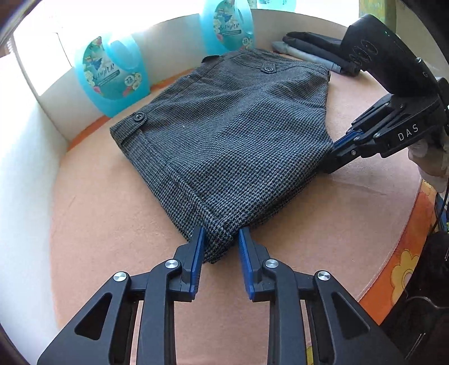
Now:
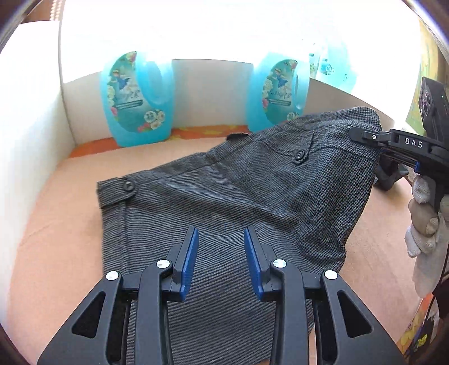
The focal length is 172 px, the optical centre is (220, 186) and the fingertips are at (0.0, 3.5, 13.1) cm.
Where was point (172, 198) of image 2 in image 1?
[178, 111]
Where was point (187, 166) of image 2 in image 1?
[178, 88]
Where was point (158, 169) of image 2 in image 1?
[157, 99]
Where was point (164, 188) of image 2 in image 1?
[168, 106]
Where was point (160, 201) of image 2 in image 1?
[169, 116]
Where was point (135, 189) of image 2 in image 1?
[145, 117]
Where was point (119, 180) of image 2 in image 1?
[129, 117]
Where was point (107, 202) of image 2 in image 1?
[126, 135]
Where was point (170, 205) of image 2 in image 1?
[178, 115]
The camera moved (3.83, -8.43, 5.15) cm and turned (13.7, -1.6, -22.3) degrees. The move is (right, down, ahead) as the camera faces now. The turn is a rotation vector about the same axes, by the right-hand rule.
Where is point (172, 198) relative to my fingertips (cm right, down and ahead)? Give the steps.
Match in image 1: (178, 111)
Lens distortion: too large to triangulate
Estimated depth ≈ 19.9 cm
Right of the camera ≈ -5.8 cm
Down from the camera ≈ 1.5 cm
From the fingertips = (right, down, depth) − fingertips = (-5.8, 1.5, 19.9) − (0.0, 3.5, 13.1) = (-5.8, -2.0, 6.8) cm
Between the fingers? no
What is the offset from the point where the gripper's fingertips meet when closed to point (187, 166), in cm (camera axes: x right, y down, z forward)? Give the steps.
Match in image 1: (178, 88)
Lens distortion: too large to triangulate
Estimated depth ≈ 24.4 cm
Right of the camera = (x − centre x) × depth / focal length = (187 − 220) × 24.4 / 172 = -4.7 cm
Down from the camera = (y − centre y) × depth / focal length = (166 − 186) × 24.4 / 172 = -2.8 cm
From the fingertips = (right, down, depth) − fingertips = (-4.7, -2.8, 24.4) − (0.0, 3.5, 13.1) = (-4.7, -6.3, 11.3) cm
Between the fingers? no
